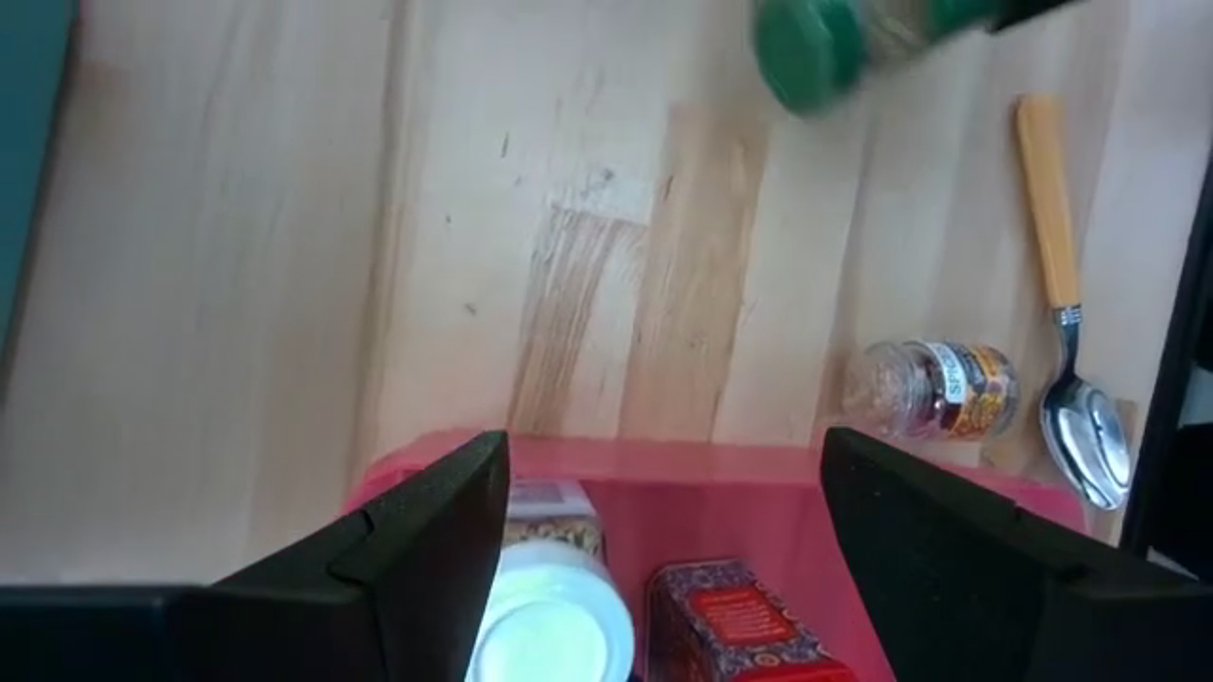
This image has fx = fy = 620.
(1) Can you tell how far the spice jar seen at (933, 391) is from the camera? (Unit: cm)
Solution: ~23.3 centimetres
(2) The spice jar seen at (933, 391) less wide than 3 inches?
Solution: yes
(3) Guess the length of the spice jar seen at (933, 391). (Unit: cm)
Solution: ~6.5 centimetres
